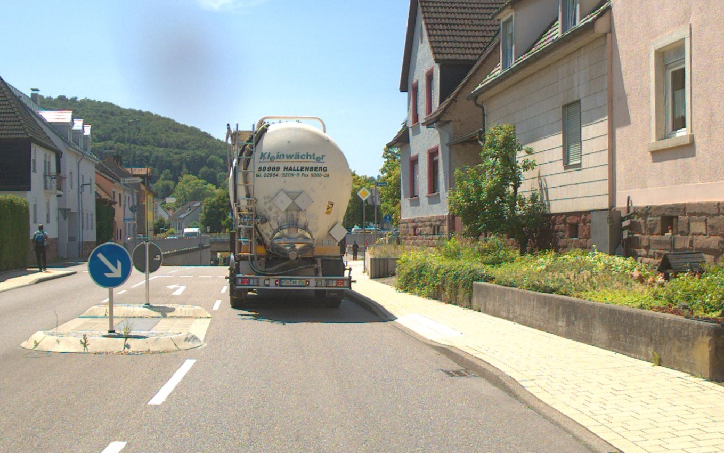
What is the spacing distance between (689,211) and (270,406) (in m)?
9.37

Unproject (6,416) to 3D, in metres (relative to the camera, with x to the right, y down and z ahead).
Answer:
(-3.03, 1.54, 7.21)

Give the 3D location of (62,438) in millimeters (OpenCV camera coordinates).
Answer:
(-2264, 1525, 6420)

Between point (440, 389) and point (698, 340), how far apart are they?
2.65 metres

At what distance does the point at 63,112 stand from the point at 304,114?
49923 mm

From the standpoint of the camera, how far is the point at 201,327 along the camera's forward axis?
575 inches

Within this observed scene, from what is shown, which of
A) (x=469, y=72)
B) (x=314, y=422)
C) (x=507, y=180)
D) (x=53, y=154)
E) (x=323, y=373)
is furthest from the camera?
(x=53, y=154)

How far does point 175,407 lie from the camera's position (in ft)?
25.3

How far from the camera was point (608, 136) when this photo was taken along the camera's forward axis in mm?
17335

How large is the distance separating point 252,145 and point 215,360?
22.7 ft

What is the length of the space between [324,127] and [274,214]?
6.78 feet

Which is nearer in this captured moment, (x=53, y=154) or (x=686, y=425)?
(x=686, y=425)

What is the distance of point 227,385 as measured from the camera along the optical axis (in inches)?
350

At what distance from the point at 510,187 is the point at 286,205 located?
8.84 m

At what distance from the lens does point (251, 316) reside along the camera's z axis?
16.9 metres

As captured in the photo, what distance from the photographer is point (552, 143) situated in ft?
66.8

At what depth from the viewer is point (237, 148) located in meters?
18.7

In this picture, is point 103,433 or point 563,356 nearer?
point 103,433

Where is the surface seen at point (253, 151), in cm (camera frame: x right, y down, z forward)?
(-213, -140, 1679)

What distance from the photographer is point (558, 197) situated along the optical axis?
65.9 feet

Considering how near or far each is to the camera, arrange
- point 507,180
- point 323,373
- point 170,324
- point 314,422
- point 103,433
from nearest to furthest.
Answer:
point 103,433, point 314,422, point 323,373, point 170,324, point 507,180

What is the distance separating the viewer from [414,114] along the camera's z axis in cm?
3602

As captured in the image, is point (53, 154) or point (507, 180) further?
point (53, 154)
